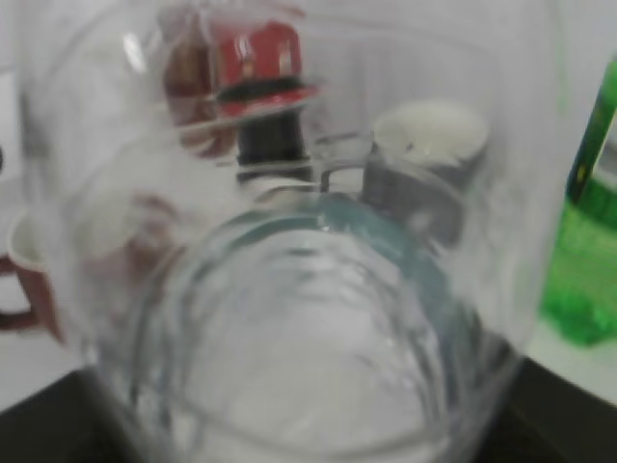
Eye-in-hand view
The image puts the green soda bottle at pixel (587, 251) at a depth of 24 cm.
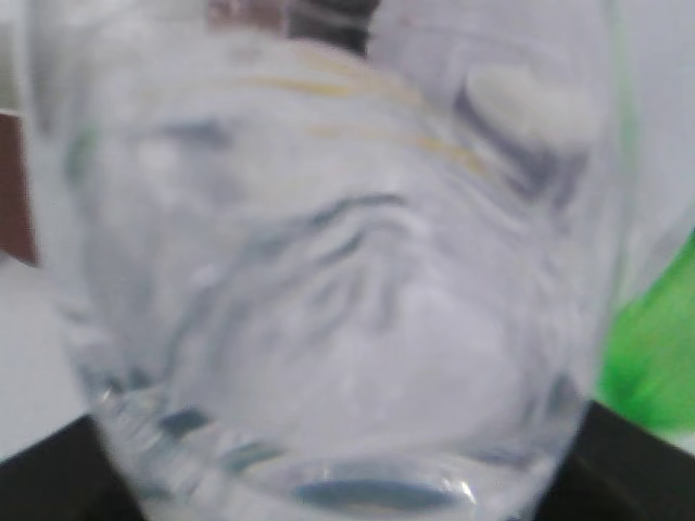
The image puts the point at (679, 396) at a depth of 22 cm.
